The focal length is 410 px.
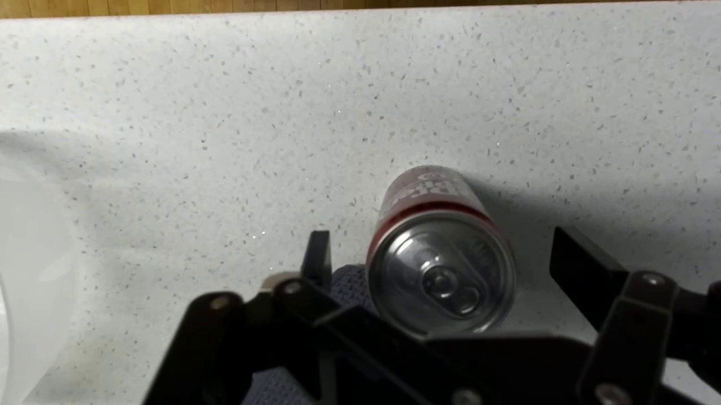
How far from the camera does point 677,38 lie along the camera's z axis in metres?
0.23

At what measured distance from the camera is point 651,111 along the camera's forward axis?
239mm

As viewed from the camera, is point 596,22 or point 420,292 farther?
point 596,22

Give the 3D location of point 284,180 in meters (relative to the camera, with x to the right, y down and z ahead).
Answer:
(-0.051, -0.015, 0.268)

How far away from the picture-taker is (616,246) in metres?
0.25

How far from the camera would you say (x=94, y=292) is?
29.1 centimetres

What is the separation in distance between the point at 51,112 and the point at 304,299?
0.864 feet

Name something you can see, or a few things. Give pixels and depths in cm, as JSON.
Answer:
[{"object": "counter", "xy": [225, 113], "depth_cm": 26.2}]

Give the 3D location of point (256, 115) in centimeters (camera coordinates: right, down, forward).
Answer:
(-6.8, -5.6, 26.1)

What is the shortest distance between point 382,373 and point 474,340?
0.03m

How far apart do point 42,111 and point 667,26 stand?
0.38 m

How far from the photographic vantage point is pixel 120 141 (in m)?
0.27

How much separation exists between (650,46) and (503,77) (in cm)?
8.1

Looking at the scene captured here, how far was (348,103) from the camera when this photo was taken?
10.03 inches

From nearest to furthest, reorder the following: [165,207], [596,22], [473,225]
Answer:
[473,225]
[596,22]
[165,207]

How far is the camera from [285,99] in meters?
0.26

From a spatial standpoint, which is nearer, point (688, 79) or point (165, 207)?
point (688, 79)

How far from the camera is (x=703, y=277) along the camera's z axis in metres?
0.25
